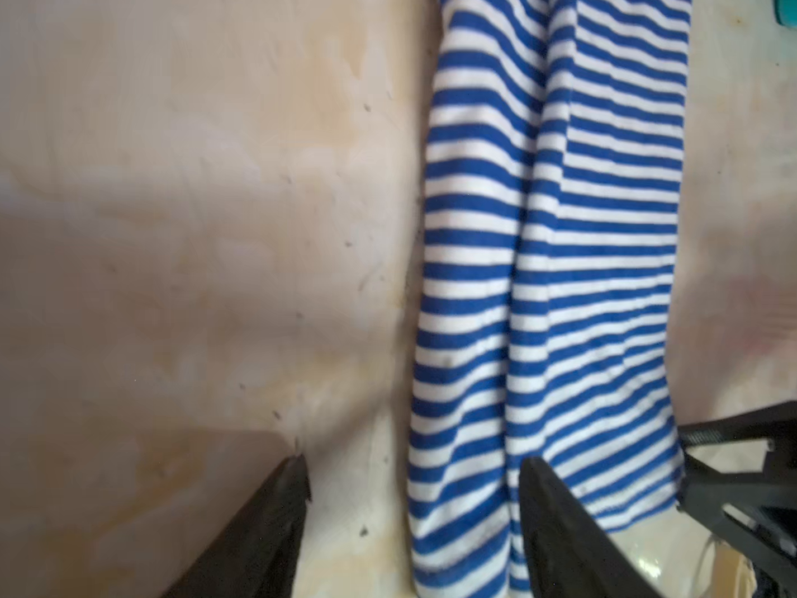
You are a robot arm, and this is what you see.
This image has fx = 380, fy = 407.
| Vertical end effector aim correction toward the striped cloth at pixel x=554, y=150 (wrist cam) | up |
